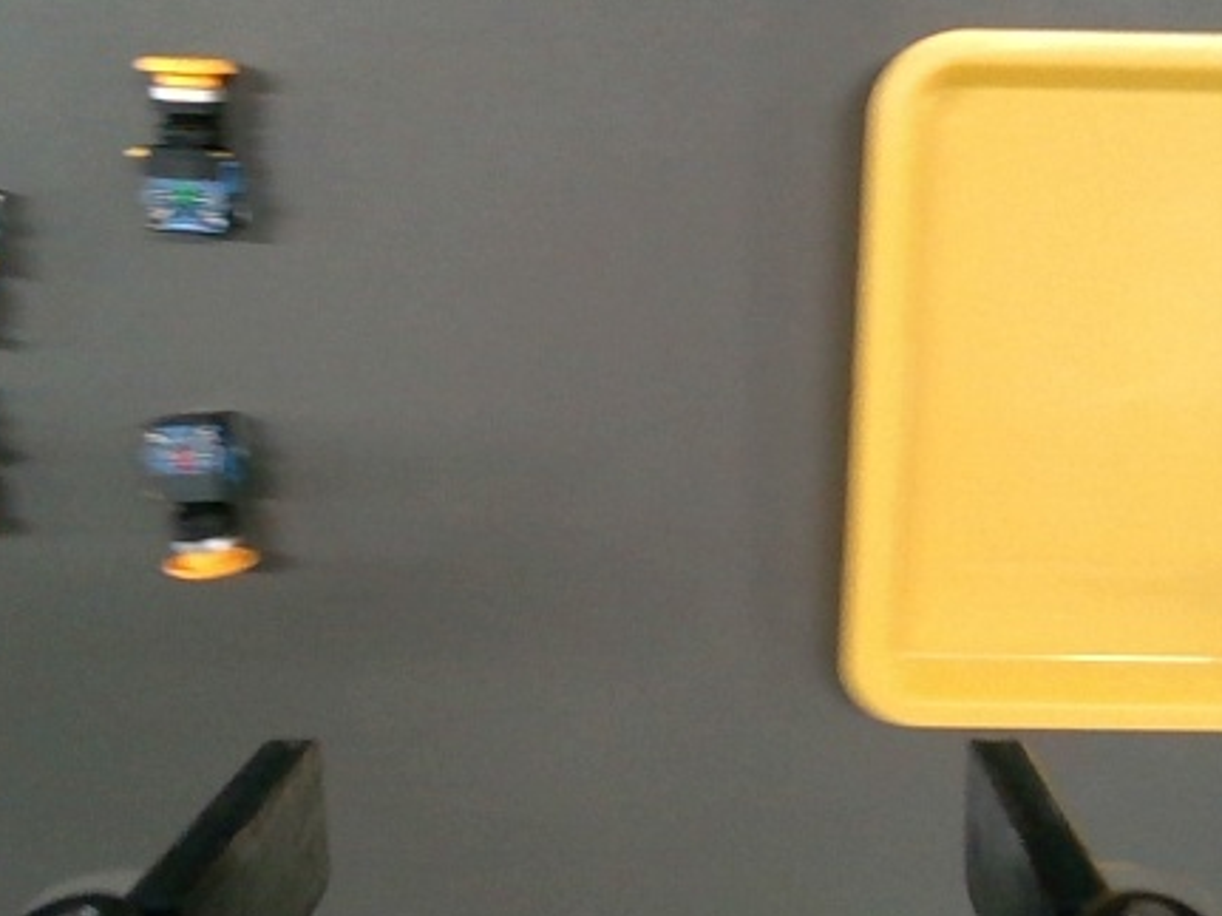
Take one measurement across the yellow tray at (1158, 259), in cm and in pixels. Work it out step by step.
Physical size ≈ 33.0 cm
Edges: (1145, 727), (1180, 36)
Size in the image = √((1180 - 1145)² + (727 - 36)²) = 692 px
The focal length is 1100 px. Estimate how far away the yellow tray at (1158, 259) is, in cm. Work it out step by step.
Depth = focal length · physical size / size in the image = 1100 · 33.0 / 692 = 52.5 cm
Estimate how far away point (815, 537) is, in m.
0.553
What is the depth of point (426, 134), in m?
0.512
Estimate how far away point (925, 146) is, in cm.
50.3
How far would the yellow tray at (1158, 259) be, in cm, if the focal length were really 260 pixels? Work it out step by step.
Depth = focal length · physical size / size in the image = 260 · 33.0 / 692 = 12.4 cm
